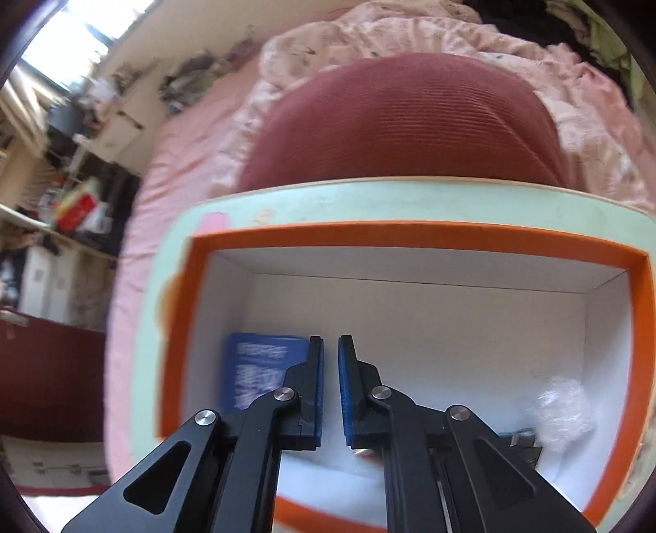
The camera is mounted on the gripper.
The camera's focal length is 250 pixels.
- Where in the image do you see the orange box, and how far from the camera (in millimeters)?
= (410, 236), 92 millimetres
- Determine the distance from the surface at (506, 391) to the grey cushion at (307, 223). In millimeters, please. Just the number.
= not found
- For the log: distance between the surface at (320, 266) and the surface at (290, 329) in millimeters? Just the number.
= 49
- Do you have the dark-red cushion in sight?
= yes
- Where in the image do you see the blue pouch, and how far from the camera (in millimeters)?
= (258, 373), 143 millimetres
